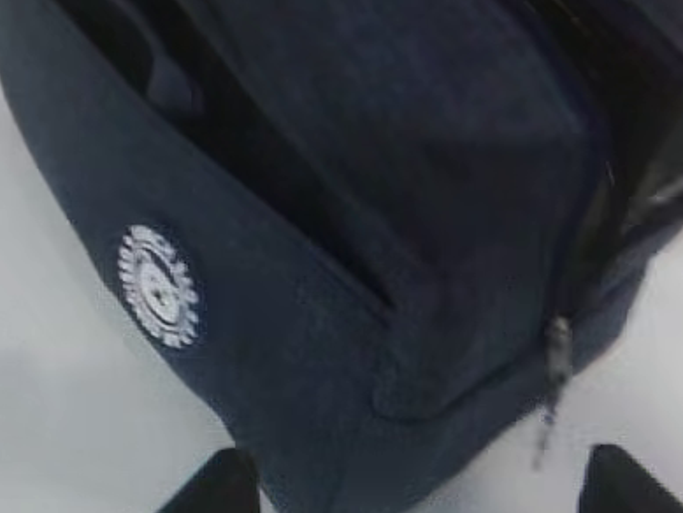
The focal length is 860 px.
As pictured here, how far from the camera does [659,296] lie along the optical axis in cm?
31.6

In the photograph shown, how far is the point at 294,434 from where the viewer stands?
0.217 metres

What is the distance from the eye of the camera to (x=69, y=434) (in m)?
0.271

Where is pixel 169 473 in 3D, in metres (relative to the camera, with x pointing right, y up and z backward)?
(-0.052, -0.066, -0.267)

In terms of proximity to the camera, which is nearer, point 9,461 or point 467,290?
point 467,290

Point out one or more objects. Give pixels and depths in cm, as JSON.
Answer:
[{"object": "white logo", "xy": [157, 287], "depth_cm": 23.7}]

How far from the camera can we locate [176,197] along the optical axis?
0.202 metres

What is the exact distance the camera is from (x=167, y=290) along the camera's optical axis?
23.2 cm

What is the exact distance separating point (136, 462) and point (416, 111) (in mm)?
166

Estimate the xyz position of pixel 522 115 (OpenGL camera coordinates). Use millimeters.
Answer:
(32, 25, -151)

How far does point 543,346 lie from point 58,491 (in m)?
0.151

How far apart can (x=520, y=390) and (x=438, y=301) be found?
0.078 metres

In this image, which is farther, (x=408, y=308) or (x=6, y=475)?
(x=6, y=475)

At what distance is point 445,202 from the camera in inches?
5.92

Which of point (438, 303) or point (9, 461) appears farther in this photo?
point (9, 461)

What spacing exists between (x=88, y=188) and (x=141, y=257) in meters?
0.026

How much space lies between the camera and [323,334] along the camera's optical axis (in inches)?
7.08

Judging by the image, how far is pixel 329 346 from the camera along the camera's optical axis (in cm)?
18.0
